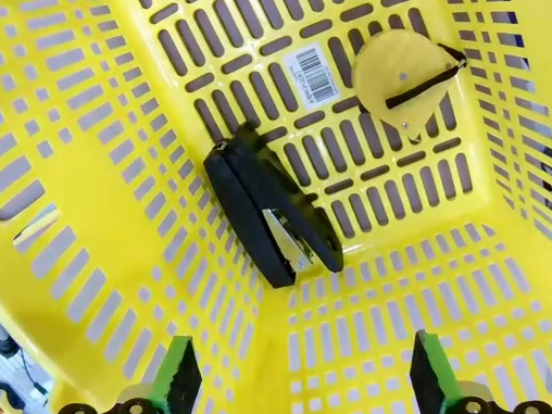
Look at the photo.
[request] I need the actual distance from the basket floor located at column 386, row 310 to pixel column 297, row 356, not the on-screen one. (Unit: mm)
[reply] 67 mm.
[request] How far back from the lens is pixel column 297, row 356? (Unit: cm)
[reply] 25 cm.
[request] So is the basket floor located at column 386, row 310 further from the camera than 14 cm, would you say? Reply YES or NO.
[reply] YES.
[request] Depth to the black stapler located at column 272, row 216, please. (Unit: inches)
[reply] 11 in.
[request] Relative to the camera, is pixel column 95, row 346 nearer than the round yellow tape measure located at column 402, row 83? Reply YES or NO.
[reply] YES.
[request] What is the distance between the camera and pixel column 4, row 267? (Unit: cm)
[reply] 12 cm.
